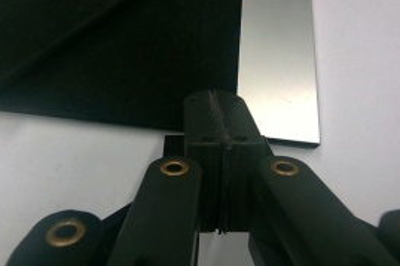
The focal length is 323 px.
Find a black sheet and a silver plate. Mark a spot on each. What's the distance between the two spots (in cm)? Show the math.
Black sheet: at (98, 43), depth ~ 10.8 cm
Silver plate: at (276, 49), depth ~ 12.8 cm
Difference across the image ~ 6.6 cm
Depth difference = 12.8 - 10.8 = 2.0 cm
Distance = sqrt(difference across the image**2 + depth difference**2) = sqrt(6.6**2 + 2.0**2) = 6.9 cm
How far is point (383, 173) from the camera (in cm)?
10.9
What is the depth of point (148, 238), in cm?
5.4
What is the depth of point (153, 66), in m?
0.108
